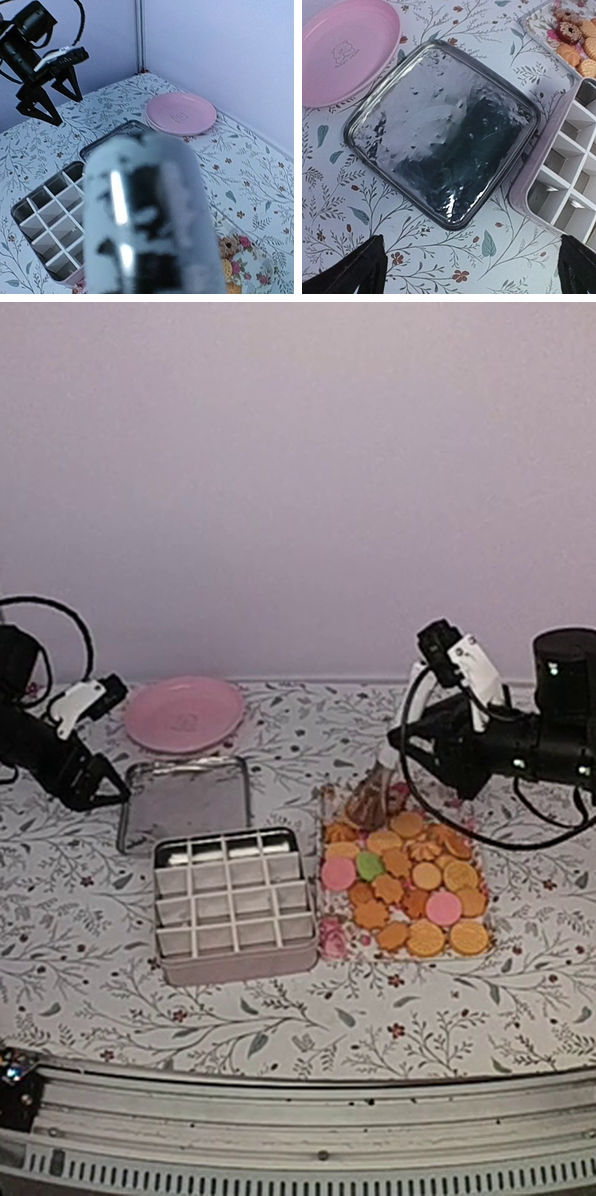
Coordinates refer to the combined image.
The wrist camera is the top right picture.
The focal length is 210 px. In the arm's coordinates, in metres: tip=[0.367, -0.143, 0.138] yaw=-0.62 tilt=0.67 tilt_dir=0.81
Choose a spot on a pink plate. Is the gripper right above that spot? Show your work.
Pink plate: pixel (339, 49)
Spot straight below the gripper: (459, 217)
Offset right in the image ≈ -0.185 m
Offset up in the image ≈ 0.225 m
Image right, in the arm's axes = (cos(yaw), sin(yaw)) = (cos(-0.62), sin(-0.62)) = (0.814, -0.581)
Image up, in the arm's axes = (-sin(yaw), cos(yaw)) = (0.581, 0.814)
Move = offset right · image right + offset up · image up = -0.185 · (0.814, -0.581) + 0.225 · (0.581, 0.814) = (-0.020, 0.291) m
Goal = tip + move = (0.367, -0.143) + (-0.020, 0.291) = (0.347, 0.148) m
Distance to move = √((-0.020)² + 0.291²) = 0.292 m
Lined up (within 0.02 m)? 0.292 ≥ 0.02, so no
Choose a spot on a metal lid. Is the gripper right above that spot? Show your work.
Metal lid: pixel (441, 131)
Spot straight below the gripper: (459, 217)
Offset right in the image ≈ -0.021 m
Offset up in the image ≈ 0.098 m
Image right, in the arm's axes = (cos(yaw), sin(yaw)) = (cos(-0.62), sin(-0.62)) = (0.814, -0.581)
Image up, in the arm's axes = (-sin(yaw), cos(yaw)) = (0.581, 0.814)
Move = offset right · image right + offset up · image up = -0.021 · (0.814, -0.581) + 0.098 · (0.581, 0.814) = (0.040, 0.092) m
Goal = tip + move = (0.367, -0.143) + (0.040, 0.092) = (0.407, -0.051) m
Distance to move = √(0.040² + 0.092²) = 0.100 m
Lined up (within 0.02 m)? 0.100 ≥ 0.02, so no
